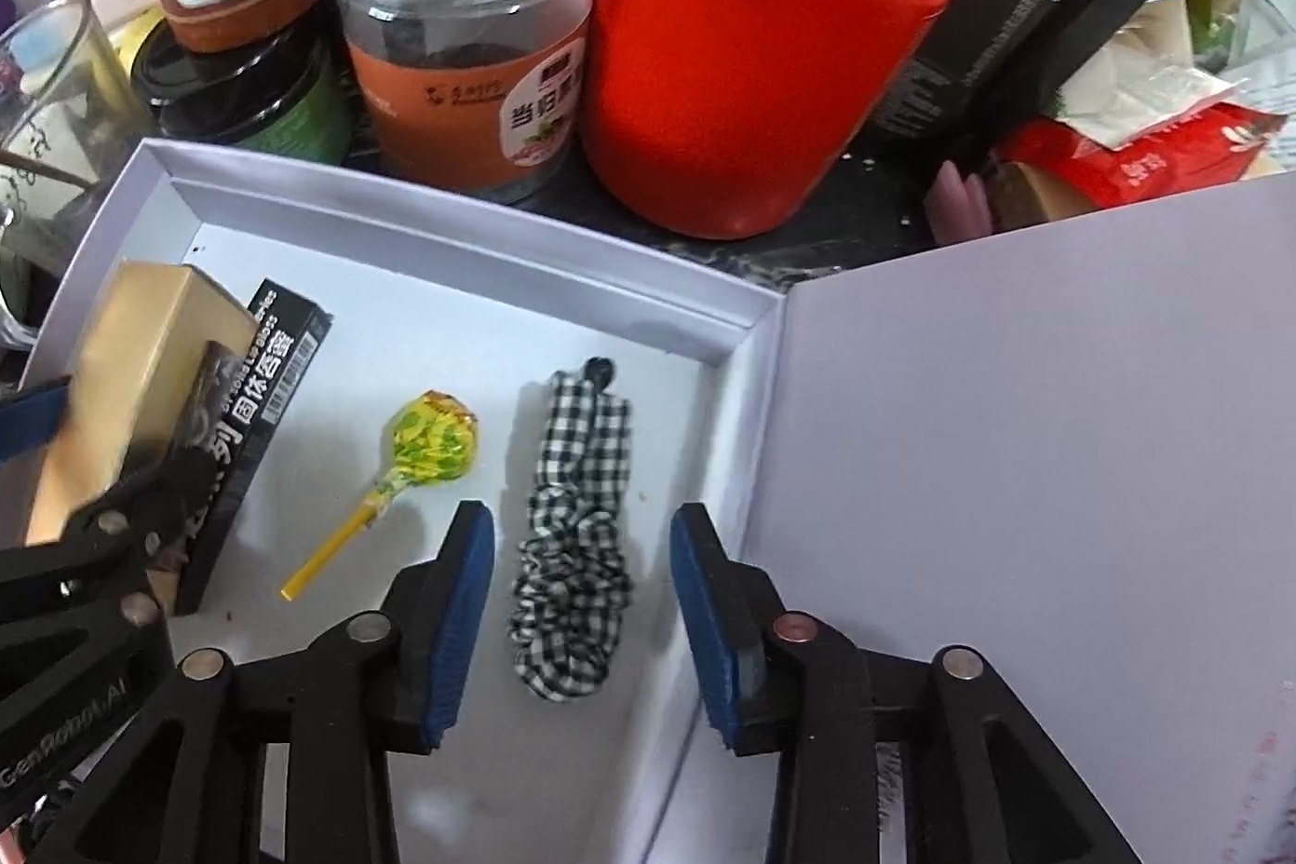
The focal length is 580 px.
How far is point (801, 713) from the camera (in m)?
0.059
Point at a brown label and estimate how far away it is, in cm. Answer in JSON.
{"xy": [447, 123], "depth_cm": 16.5}
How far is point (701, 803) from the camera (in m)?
0.099
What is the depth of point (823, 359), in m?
0.130
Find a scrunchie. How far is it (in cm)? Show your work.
Position in the image: (571, 521)
Edge pixels: (528, 521), (623, 537)
Apparent span = √((623 − 528)² + (537 − 521)²) = 96 px
Actual span ≈ 2.7 cm
Depth = focal length × actual span ÷ apparent span = 580 × 2.7 ÷ 96 = 16.3 cm
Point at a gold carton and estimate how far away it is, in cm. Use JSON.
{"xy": [128, 363], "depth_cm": 12.2}
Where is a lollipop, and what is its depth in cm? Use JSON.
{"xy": [431, 442], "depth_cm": 16.0}
